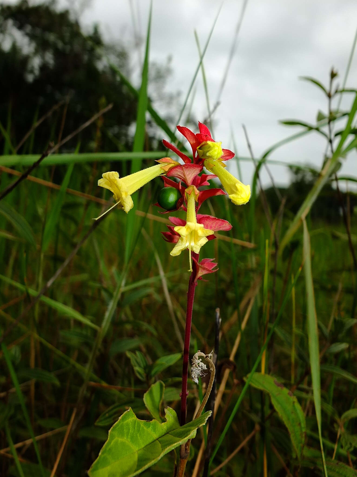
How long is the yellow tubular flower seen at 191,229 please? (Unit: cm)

4.5 cm.

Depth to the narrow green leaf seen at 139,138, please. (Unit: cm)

44.5 cm.

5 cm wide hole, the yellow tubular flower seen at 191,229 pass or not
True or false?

True.

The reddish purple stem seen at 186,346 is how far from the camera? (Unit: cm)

26.2 cm.

